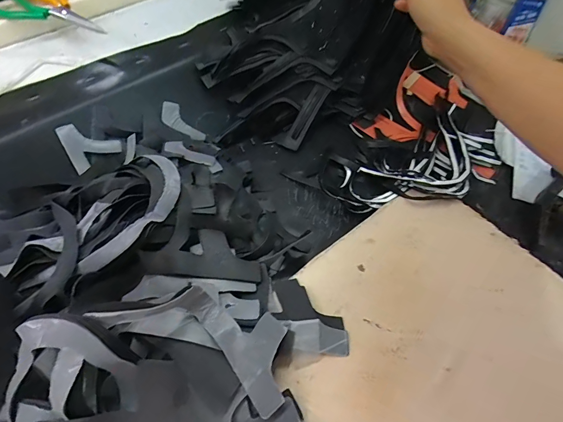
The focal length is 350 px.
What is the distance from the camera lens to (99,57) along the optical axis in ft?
1.61

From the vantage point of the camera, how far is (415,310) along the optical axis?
354mm

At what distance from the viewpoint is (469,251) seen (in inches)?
15.46

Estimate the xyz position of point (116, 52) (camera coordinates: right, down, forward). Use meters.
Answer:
(-0.242, -0.234, 0.509)

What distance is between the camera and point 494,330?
34.8cm

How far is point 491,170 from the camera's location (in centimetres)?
50.0

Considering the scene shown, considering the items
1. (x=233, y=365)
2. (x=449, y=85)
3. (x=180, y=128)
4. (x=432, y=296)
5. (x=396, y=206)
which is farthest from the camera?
(x=449, y=85)

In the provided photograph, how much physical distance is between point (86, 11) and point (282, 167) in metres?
0.42

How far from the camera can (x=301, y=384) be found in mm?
311

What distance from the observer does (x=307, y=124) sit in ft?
1.68

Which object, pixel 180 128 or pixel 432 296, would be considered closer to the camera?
pixel 432 296

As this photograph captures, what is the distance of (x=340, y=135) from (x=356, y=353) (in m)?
0.31

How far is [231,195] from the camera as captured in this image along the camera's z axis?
40.6 cm

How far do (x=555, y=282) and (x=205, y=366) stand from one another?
14.61 inches

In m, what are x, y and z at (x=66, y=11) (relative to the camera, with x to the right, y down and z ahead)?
(-0.306, -0.284, 0.492)

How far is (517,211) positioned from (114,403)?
1.685 ft

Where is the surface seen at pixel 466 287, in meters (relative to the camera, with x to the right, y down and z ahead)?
(0.198, 0.082, 0.372)

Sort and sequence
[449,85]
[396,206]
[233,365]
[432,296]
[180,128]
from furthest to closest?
[449,85] → [180,128] → [396,206] → [432,296] → [233,365]

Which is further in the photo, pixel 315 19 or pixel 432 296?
pixel 315 19

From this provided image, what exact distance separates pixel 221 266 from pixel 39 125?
11.10 inches

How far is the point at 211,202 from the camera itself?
39.2cm

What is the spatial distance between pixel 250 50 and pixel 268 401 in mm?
451

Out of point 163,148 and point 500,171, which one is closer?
point 163,148
